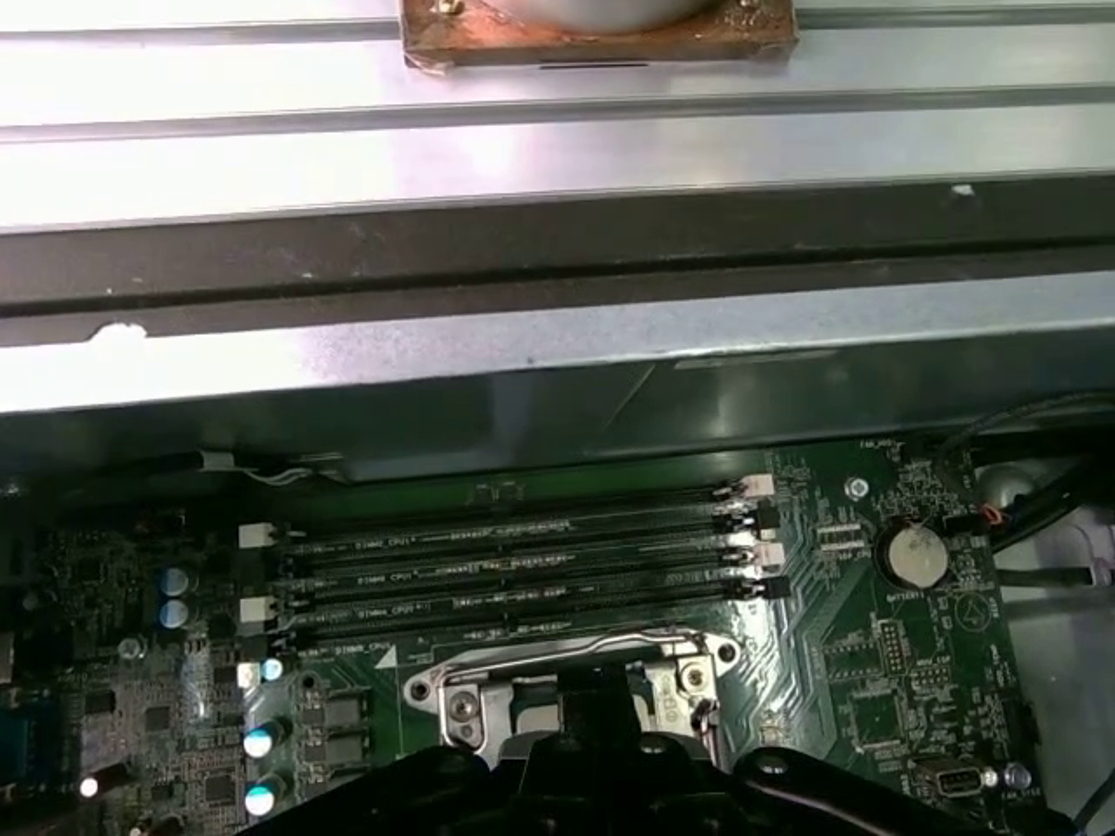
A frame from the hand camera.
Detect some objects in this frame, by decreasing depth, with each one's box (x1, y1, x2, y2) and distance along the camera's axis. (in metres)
1. copper block: [402, 0, 796, 68], 0.262 m
2. black cable: [997, 568, 1094, 589], 0.244 m
3. black cable: [990, 456, 1115, 552], 0.244 m
4. silver cylindrical capacitor: [159, 566, 193, 597], 0.197 m
5. silver cylindrical capacitor: [159, 599, 192, 629], 0.195 m
6. green computer motherboard: [0, 439, 1044, 836], 0.191 m
7. silver cylindrical capacitor: [242, 718, 289, 759], 0.190 m
8. silver cylindrical capacitor: [78, 763, 134, 799], 0.188 m
9. silver cylindrical capacitor: [244, 773, 289, 817], 0.188 m

